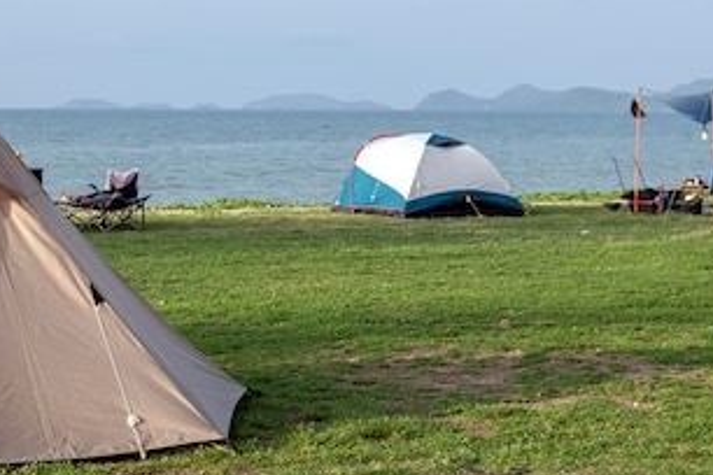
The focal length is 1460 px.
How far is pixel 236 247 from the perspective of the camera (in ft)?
63.5

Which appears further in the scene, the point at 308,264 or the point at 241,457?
the point at 308,264

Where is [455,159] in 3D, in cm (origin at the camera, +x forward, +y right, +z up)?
(2511, 168, 133)

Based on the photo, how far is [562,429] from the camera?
899 centimetres

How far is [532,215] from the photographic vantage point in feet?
83.5

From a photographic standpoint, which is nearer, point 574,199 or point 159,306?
point 159,306

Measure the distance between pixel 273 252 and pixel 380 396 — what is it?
8.97 metres

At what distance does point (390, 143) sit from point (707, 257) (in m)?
8.89

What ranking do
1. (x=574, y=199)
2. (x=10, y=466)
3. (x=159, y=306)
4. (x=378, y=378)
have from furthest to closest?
(x=574, y=199), (x=159, y=306), (x=378, y=378), (x=10, y=466)

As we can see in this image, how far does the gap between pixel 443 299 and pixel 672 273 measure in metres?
3.35

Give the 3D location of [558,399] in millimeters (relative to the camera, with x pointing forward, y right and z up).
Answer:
(9946, 1345, -1085)

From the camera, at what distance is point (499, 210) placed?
25.4 metres

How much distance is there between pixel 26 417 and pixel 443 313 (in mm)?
6123

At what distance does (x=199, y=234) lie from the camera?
21496 millimetres

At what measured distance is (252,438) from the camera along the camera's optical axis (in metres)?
8.62

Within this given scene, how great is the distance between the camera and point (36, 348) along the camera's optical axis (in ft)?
26.8

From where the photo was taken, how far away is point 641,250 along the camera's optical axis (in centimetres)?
1909

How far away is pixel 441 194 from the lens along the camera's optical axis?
24625mm

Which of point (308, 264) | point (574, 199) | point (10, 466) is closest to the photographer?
point (10, 466)

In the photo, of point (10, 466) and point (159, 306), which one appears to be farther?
point (159, 306)

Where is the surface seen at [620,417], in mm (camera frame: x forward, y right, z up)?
(9312, 1647, -1128)

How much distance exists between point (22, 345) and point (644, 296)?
7963 millimetres

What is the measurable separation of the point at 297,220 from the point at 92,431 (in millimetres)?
16442
